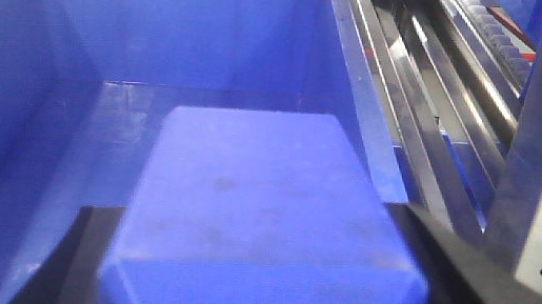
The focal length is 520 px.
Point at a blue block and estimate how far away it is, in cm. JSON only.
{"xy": [259, 255], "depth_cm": 7.0}
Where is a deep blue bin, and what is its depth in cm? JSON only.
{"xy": [51, 68], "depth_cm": 62.3}
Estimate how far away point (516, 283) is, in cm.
8.2
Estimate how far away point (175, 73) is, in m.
0.640
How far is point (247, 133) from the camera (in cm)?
10.6
